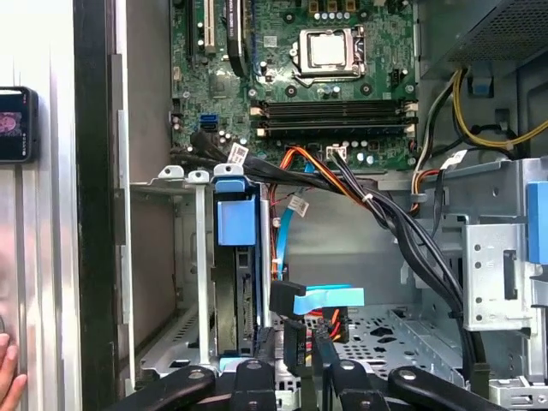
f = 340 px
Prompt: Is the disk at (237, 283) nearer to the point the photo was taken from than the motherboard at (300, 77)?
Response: yes

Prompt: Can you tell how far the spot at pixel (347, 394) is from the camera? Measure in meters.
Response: about 0.092 m

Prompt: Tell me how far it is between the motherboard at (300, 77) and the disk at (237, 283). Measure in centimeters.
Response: about 22.7 cm

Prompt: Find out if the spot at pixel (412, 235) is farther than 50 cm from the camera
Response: no

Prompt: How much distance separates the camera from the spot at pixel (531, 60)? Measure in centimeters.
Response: about 30.7 cm

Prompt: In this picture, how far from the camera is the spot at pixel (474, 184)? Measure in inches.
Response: about 9.4 in

